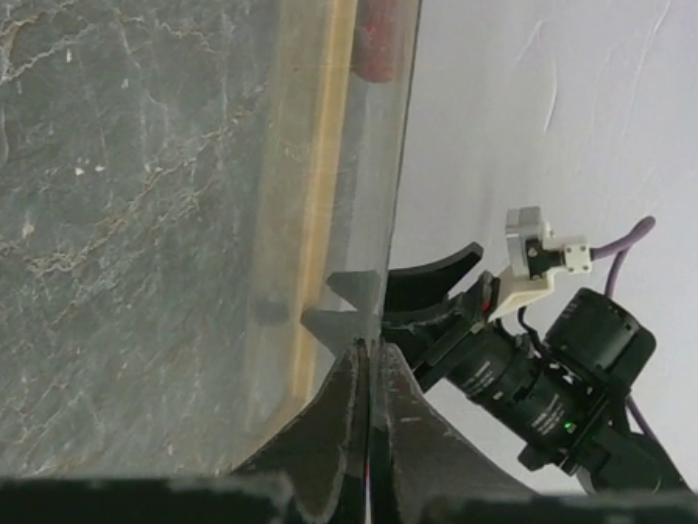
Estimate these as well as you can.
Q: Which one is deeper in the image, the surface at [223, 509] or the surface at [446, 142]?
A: Looks like the surface at [446, 142].
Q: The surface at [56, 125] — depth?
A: I'd estimate 18.9 cm.
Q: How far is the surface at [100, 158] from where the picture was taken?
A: About 21.3 cm.
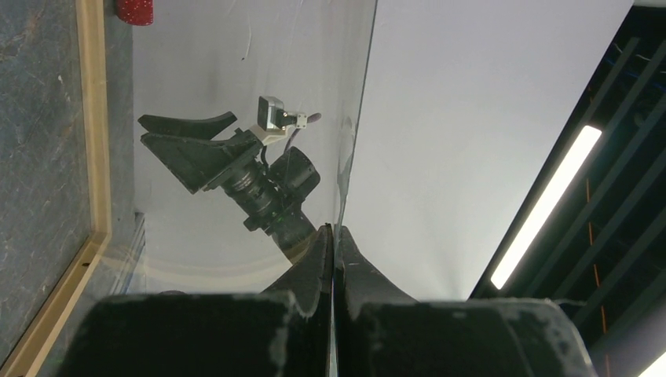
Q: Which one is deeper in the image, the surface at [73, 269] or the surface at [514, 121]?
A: Looks like the surface at [514, 121].
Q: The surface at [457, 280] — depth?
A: I'd estimate 101.8 cm.
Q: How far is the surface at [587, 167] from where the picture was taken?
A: About 187.5 cm.
